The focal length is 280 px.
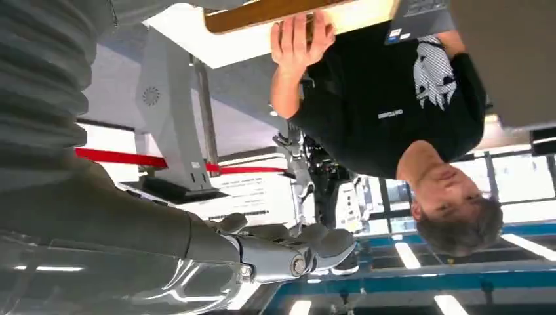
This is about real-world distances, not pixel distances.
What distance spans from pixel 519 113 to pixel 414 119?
659 millimetres

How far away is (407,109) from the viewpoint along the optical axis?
83.1 cm

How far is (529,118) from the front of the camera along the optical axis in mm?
207

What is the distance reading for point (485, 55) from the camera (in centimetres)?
24.2

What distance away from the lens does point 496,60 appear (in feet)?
0.770

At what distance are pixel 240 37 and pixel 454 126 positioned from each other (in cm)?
66.1

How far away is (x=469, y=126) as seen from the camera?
31.62 inches

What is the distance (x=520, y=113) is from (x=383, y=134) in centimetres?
65.3

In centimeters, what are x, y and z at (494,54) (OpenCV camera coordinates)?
(18.3, -8.9, 23.7)

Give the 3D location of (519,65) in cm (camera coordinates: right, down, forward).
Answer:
(19.0, -7.4, 22.1)

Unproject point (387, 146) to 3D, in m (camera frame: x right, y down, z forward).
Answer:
(0.327, -0.039, 0.850)

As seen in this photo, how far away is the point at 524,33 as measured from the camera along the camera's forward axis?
22.6 centimetres

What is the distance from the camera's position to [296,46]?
0.472 m

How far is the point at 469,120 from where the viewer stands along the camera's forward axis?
0.801 meters

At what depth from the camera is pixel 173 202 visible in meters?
1.134
